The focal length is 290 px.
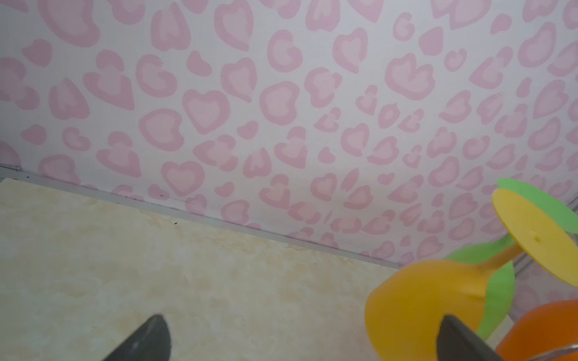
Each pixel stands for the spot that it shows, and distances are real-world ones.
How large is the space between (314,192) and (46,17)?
1.570ft

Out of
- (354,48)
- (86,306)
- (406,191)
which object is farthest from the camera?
(406,191)

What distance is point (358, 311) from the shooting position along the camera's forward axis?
550 millimetres

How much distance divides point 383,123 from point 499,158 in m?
0.299

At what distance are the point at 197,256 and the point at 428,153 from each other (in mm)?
475

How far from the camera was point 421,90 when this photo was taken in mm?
510

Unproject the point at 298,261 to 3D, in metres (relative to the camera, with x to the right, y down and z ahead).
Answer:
(0.020, 0.147, 0.577)

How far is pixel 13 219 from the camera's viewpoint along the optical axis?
1.338ft

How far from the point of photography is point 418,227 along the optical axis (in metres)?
0.696

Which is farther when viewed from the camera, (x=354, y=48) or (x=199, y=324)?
(x=354, y=48)

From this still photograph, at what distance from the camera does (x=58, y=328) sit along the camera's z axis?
0.341 m

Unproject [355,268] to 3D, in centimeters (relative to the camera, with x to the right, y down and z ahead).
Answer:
(14.5, 17.9, 63.7)

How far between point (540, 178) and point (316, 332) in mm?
626

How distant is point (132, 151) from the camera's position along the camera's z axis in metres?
0.496

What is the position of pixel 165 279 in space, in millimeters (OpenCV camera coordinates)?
(-178, 134, 436)

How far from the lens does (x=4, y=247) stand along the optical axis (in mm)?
379

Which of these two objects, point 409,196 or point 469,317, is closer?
point 469,317

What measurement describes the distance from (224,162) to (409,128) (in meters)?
0.356

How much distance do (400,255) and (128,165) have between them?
639mm

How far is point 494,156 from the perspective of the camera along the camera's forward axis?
2.003 feet

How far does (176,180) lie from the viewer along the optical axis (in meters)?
0.536

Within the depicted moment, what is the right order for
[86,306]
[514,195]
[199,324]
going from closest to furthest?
1. [514,195]
2. [86,306]
3. [199,324]

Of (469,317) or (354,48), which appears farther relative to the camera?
(354,48)
